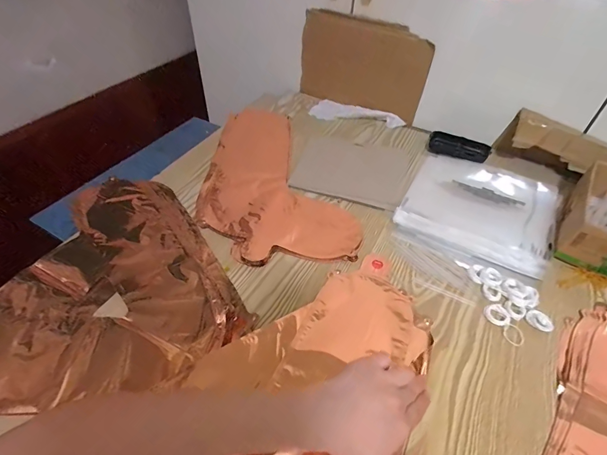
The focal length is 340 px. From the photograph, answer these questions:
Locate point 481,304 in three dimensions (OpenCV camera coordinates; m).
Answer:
(0.228, 0.099, 0.453)

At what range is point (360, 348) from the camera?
40.5 centimetres

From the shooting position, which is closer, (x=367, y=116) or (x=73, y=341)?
(x=73, y=341)

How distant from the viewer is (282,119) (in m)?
0.760

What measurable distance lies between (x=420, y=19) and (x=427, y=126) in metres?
0.211

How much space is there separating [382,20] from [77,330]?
2.384 ft

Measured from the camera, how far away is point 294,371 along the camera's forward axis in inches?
15.08

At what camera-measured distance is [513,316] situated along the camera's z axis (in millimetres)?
440

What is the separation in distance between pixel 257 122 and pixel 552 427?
67.8 cm

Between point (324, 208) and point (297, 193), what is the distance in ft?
0.198

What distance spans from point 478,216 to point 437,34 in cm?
35.2

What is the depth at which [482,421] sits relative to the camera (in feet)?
1.177

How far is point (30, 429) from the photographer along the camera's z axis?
0.776 feet

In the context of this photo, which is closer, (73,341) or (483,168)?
(73,341)

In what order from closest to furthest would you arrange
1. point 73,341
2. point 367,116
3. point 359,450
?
point 359,450 < point 73,341 < point 367,116

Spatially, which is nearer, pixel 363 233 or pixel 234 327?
pixel 234 327

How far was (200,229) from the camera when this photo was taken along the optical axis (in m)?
0.529

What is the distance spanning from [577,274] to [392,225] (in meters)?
0.255

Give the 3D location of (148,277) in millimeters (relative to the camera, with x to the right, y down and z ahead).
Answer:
(-210, 68, 454)

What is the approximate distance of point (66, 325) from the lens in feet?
1.330

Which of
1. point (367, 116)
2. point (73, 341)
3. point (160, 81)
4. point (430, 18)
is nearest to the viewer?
point (73, 341)

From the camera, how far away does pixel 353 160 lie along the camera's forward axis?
676 mm

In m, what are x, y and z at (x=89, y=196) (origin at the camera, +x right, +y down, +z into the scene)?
(-0.358, -0.052, 0.558)
